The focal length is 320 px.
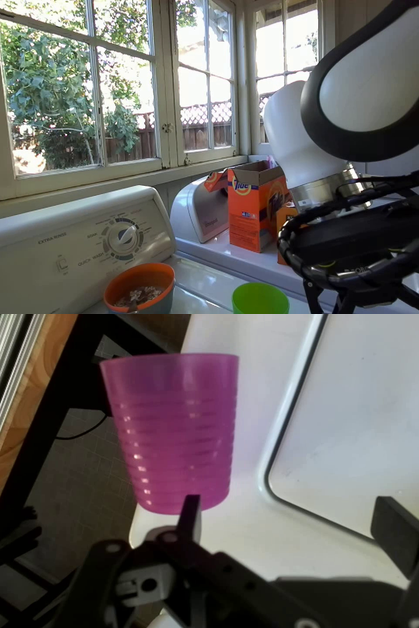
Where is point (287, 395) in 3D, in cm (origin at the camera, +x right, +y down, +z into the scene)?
(4.8, -4.7, 19.7)

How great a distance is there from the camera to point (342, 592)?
0.089m

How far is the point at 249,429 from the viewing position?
208mm

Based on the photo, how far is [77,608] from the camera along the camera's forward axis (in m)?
0.084

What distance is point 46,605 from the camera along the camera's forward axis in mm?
1284

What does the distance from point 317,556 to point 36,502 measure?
164.8 cm

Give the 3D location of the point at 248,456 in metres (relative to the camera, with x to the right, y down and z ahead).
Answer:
(0.026, -0.009, 0.211)

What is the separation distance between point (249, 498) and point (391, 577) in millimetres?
97

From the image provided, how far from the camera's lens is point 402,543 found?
128mm

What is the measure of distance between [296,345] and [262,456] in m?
0.071

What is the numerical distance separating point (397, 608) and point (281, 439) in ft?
0.461

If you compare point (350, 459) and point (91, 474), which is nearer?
point (350, 459)

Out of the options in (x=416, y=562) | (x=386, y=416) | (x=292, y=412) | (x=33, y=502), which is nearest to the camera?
(x=416, y=562)

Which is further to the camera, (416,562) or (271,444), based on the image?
(271,444)

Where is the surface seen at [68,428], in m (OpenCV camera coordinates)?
(-0.624, -0.186, 1.448)

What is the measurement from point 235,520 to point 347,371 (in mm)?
117

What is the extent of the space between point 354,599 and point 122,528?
56.00 inches

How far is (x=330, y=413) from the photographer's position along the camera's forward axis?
188 millimetres

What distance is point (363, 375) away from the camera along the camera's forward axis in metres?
0.179

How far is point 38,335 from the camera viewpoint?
1.226ft

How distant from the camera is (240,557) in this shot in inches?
8.63

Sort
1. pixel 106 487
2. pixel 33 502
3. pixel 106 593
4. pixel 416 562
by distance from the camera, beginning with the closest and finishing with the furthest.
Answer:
pixel 106 593 < pixel 416 562 < pixel 106 487 < pixel 33 502

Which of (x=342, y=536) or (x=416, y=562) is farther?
(x=342, y=536)
